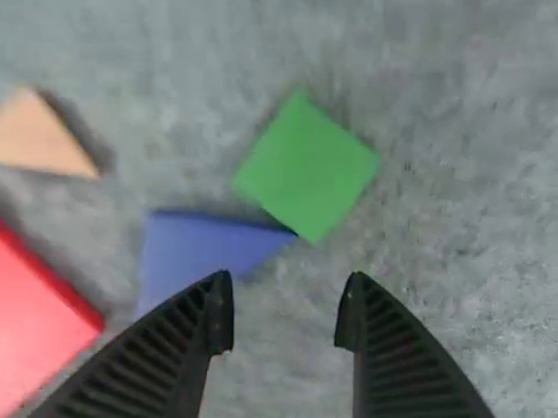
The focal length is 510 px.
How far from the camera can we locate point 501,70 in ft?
0.555

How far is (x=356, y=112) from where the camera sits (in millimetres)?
168

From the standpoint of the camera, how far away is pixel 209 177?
169 millimetres

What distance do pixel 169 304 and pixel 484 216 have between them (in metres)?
0.118

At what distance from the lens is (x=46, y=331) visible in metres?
0.166

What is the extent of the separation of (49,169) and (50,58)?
3.4 cm

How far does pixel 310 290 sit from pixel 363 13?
0.093 meters

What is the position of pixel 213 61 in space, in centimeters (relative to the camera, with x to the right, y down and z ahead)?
(-2.1, -4.7, 16.2)

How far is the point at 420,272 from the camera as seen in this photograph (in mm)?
181

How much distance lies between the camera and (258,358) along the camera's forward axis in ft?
0.600

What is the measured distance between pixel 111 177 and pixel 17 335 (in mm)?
59

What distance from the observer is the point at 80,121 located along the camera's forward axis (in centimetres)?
16.3

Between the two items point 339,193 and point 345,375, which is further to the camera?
point 345,375

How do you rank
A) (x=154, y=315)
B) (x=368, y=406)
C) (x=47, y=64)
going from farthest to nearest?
(x=47, y=64), (x=154, y=315), (x=368, y=406)

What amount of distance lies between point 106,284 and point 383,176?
0.329 feet

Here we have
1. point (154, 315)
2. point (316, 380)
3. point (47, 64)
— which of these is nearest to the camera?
point (154, 315)

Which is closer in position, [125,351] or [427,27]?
[125,351]

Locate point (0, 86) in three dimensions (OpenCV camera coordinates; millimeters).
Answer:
(-86, -38, 159)

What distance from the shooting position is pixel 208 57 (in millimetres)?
162

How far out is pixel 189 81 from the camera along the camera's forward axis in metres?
0.163

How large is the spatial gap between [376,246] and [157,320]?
0.093 m

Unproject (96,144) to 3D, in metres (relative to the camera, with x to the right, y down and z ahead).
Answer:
(-0.058, -0.021, 0.165)
